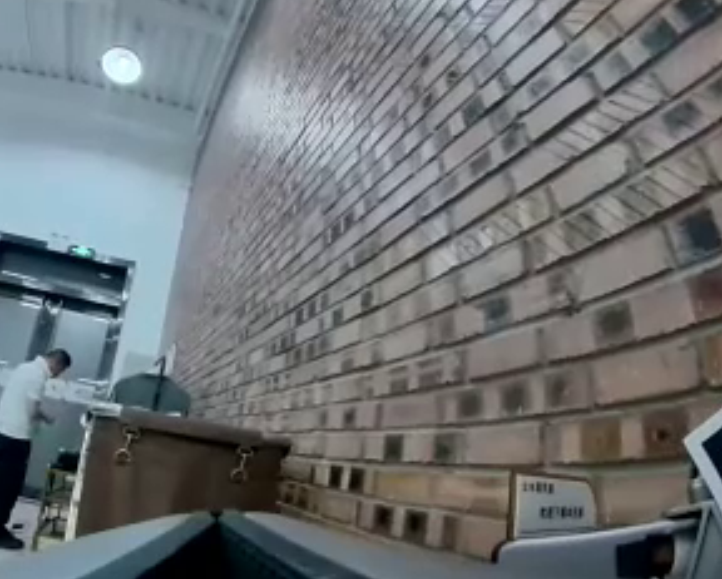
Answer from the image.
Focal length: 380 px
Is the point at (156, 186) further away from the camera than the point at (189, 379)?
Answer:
Yes.
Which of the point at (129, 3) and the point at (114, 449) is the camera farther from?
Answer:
The point at (129, 3).
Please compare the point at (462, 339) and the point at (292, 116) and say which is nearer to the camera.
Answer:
The point at (462, 339).
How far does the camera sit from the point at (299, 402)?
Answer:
0.95 m.
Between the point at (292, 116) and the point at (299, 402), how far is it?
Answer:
1.25 m.
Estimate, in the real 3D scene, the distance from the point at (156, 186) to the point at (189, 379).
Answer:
3.57 m.
